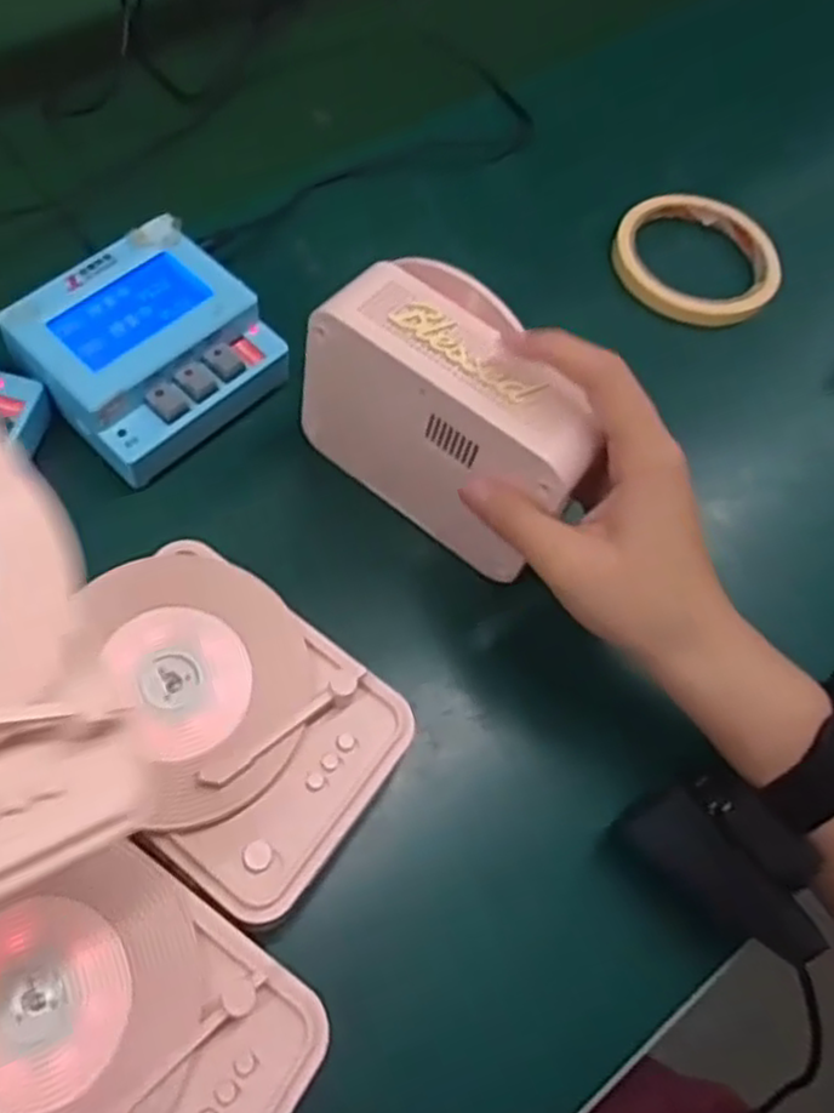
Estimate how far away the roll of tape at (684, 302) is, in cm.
48.8
